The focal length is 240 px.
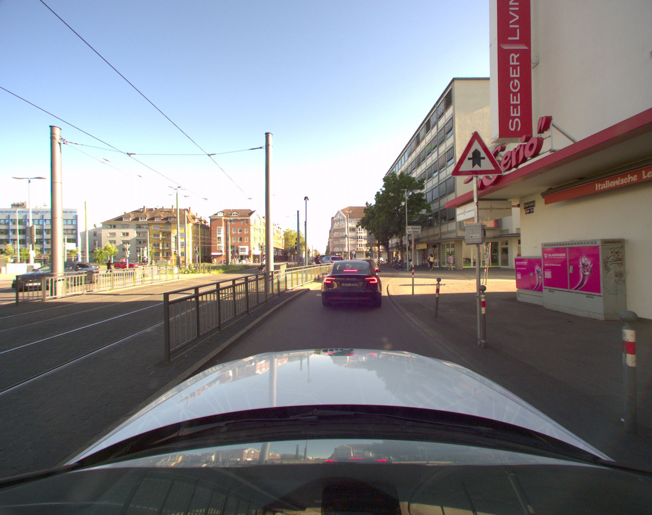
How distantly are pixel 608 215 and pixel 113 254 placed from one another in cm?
9405

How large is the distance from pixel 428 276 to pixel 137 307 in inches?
662

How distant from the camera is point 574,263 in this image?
18.9 ft

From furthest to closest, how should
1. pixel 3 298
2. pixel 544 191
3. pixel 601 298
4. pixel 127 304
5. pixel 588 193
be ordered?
1. pixel 3 298
2. pixel 127 304
3. pixel 544 191
4. pixel 588 193
5. pixel 601 298

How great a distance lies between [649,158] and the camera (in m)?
4.63

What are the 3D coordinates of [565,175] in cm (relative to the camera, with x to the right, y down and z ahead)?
(564, -191, 585)

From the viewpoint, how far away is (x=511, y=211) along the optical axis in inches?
319

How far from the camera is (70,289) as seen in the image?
929cm

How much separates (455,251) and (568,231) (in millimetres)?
20343

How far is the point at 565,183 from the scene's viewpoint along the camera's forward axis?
6.16m

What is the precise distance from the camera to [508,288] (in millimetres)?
10475

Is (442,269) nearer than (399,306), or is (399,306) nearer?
(399,306)

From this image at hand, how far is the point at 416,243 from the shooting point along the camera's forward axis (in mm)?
32139

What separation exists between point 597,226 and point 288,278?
919 centimetres

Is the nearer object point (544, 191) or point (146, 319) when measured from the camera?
point (146, 319)

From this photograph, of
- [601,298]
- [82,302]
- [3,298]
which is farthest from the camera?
[3,298]

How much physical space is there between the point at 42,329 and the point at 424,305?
29.8 ft

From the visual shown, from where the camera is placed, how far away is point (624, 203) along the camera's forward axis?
5193 mm

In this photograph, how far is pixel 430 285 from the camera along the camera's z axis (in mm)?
12584

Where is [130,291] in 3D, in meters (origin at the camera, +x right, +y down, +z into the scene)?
(-9.10, 1.59, 11.11)

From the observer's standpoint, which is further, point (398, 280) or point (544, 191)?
point (398, 280)

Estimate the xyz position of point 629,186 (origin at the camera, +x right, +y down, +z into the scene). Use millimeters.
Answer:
(6219, -1422, 5069)

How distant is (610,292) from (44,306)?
15314 mm
